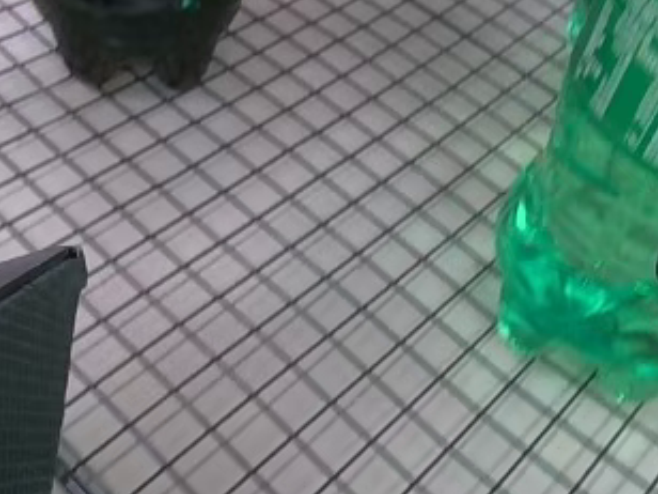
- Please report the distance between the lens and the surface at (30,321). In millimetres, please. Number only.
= 84
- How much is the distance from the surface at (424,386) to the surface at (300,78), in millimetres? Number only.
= 110
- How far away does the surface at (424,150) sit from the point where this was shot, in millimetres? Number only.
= 252
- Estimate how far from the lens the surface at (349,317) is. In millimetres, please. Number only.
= 210
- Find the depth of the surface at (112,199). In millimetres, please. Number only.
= 219
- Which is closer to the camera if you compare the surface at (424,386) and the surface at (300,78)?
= surface at (424,386)
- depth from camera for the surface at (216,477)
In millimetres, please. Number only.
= 178
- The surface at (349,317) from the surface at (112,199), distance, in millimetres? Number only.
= 69
